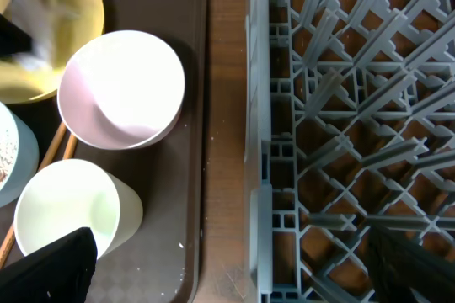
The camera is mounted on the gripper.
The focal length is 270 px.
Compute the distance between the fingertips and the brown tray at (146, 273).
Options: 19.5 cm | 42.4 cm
19.5 cm
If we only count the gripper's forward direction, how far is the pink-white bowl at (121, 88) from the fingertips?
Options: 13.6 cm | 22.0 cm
22.0 cm
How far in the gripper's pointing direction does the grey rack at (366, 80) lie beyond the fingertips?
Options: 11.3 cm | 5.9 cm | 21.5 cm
21.5 cm
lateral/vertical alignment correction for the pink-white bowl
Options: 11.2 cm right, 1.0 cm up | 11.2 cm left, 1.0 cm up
11.2 cm left, 1.0 cm up
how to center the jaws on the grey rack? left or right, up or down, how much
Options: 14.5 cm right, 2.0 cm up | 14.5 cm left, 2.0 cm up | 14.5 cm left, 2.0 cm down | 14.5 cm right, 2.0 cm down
14.5 cm right, 2.0 cm up
